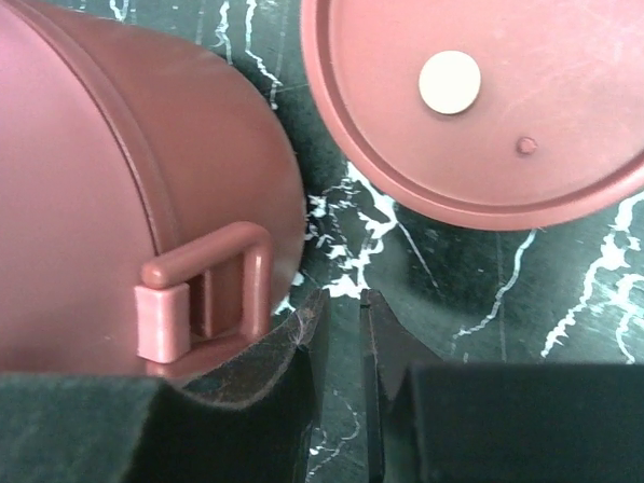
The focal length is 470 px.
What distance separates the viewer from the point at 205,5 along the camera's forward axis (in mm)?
206

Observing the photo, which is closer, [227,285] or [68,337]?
[68,337]

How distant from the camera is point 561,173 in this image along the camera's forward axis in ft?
0.522

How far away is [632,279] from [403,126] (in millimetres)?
102

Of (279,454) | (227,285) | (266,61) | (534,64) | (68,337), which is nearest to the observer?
(279,454)

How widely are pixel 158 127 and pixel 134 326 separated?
0.160ft

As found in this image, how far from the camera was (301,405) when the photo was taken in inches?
3.49

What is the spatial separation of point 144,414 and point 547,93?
165 mm

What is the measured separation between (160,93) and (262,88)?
8.2 centimetres

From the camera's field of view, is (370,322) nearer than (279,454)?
No

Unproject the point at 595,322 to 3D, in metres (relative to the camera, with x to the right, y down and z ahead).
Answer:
(0.105, 0.031, 0.170)

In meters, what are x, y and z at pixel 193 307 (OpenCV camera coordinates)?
(-0.031, 0.016, 0.118)

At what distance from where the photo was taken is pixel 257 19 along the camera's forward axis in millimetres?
198

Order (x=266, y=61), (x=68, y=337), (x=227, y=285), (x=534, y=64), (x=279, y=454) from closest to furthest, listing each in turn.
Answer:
(x=279, y=454), (x=68, y=337), (x=227, y=285), (x=534, y=64), (x=266, y=61)

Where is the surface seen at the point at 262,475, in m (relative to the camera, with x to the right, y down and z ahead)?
(-0.008, 0.030, 0.061)

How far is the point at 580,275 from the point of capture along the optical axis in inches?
6.61

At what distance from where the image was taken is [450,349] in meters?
0.197

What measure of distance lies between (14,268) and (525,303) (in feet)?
0.540

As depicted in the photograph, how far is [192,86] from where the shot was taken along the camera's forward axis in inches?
5.60

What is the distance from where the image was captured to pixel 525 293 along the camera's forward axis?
17.8 centimetres

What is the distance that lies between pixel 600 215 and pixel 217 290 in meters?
0.135

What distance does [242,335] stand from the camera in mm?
131

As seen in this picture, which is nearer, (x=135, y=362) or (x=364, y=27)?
(x=135, y=362)
